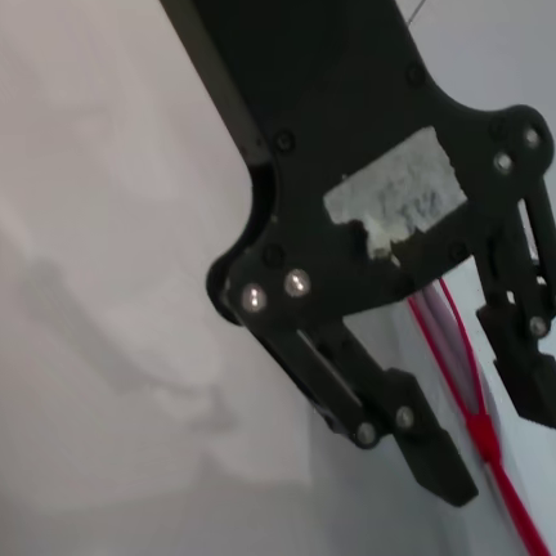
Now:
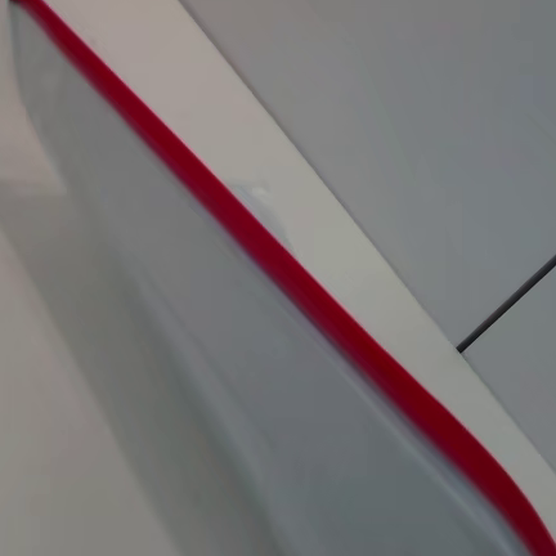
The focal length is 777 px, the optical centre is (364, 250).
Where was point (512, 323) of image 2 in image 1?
out of view
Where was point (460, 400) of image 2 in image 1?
out of view
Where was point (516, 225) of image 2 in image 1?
out of view
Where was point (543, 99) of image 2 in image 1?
out of view
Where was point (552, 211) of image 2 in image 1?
out of view
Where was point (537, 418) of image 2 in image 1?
out of view
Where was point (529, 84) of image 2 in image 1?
out of view
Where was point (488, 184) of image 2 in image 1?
out of view
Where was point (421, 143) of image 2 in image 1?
out of view
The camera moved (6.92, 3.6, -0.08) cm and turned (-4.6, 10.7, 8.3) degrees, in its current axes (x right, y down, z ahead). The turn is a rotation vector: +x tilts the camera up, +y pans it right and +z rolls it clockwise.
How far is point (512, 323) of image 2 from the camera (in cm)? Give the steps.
In image 1: out of view, so can't triangulate
Depth by eye ≈ 42.9 cm
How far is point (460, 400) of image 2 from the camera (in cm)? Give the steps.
In image 1: out of view, so can't triangulate
Depth by eye ≈ 43.2 cm
